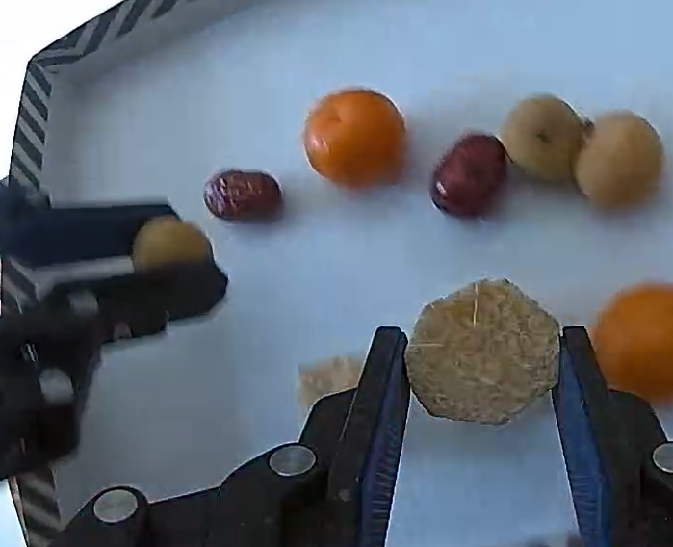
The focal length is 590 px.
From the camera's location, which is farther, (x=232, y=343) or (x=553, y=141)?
(x=232, y=343)

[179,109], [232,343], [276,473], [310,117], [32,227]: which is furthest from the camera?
[179,109]

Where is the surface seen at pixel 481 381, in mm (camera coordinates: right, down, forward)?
(28, 22, 113)

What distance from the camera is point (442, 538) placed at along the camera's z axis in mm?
168

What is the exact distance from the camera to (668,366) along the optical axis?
126 millimetres

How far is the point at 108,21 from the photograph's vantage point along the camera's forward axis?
235mm

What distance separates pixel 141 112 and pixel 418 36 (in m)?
0.13

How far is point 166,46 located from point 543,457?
23.0 cm

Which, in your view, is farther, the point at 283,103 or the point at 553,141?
the point at 283,103

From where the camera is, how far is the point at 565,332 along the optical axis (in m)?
0.11

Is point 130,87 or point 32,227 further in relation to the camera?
point 130,87

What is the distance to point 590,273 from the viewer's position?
0.17m

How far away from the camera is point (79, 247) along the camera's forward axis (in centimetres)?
16.8

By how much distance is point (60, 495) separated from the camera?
0.687 feet

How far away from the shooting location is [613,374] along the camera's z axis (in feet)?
0.45

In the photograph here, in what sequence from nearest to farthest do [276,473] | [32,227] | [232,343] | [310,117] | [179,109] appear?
[276,473]
[32,227]
[310,117]
[232,343]
[179,109]

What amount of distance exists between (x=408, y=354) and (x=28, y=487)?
0.565 feet

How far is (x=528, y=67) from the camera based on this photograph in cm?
18.5

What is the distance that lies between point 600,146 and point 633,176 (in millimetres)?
13

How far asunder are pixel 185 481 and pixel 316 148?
0.13m

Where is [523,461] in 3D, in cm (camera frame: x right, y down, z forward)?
(5.2, 5.7, 16.3)

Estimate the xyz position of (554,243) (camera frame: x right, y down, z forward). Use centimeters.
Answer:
(6.6, -0.9, 17.1)

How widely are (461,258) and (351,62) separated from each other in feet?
0.29
